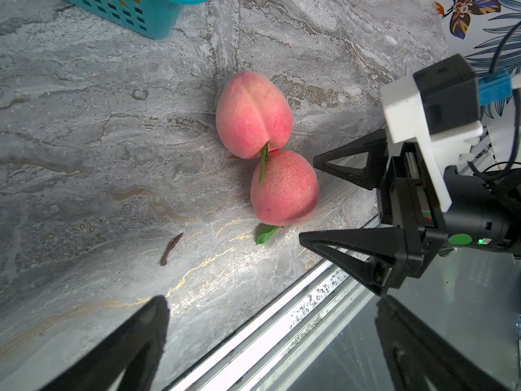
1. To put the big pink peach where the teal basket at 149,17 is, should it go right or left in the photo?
left
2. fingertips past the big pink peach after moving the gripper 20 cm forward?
yes
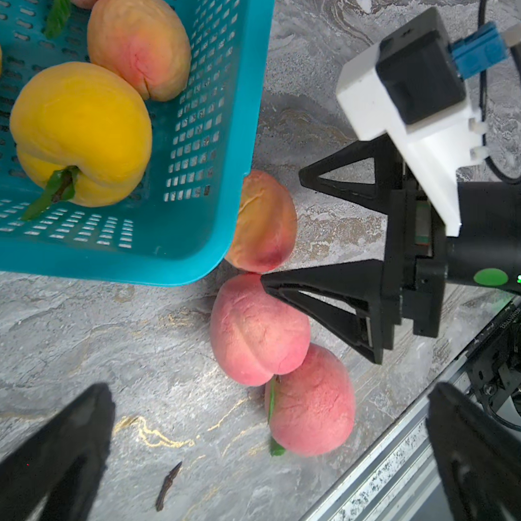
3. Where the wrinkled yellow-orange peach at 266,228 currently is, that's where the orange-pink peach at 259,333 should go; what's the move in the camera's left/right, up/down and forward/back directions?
0.4 cm right / 6.5 cm up / 0.9 cm forward
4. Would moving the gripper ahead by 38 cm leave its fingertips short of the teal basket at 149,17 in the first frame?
no
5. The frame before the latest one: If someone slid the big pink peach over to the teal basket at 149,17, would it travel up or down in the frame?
up
